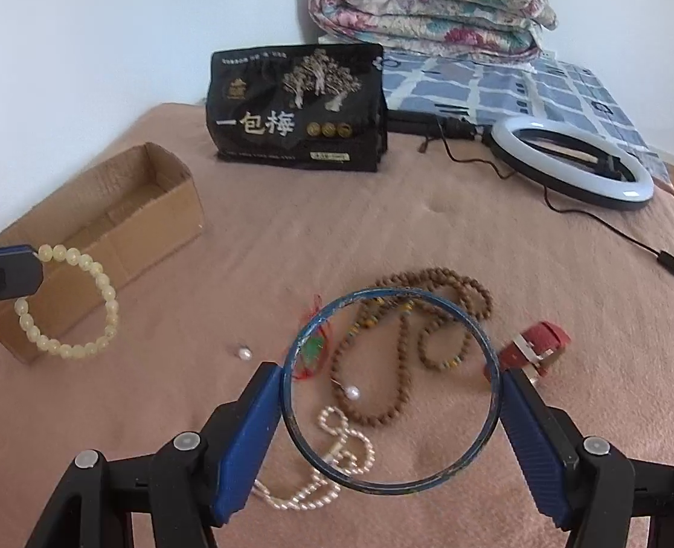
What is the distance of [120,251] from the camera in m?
0.299

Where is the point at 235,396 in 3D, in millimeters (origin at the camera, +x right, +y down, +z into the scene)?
(-71, 83, 238)

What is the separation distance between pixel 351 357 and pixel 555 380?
0.148m

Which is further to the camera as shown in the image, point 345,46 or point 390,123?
point 390,123

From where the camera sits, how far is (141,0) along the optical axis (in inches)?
20.00

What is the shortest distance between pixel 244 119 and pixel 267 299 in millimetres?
267

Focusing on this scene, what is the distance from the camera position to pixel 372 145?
1.338 feet

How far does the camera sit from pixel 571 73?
0.966 m

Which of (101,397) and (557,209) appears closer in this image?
(101,397)

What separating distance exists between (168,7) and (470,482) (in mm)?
903

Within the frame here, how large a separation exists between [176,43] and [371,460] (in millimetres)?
843

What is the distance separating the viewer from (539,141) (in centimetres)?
47.9

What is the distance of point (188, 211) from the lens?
0.340 meters

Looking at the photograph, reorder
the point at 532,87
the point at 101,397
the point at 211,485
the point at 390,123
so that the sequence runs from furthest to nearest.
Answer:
the point at 532,87, the point at 390,123, the point at 101,397, the point at 211,485

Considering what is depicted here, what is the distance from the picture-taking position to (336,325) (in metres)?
0.275

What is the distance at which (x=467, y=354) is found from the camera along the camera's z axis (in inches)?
9.72

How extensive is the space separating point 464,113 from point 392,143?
217 millimetres

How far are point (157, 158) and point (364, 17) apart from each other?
87.7 centimetres

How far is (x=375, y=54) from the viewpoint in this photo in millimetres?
359

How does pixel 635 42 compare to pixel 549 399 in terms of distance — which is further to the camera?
pixel 635 42

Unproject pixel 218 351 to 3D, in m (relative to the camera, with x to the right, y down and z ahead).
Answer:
(-0.089, 0.058, 0.265)

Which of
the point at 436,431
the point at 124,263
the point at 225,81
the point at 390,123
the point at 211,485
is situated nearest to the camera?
the point at 211,485

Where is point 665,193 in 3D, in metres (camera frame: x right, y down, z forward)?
(0.497, -0.126, 0.392)
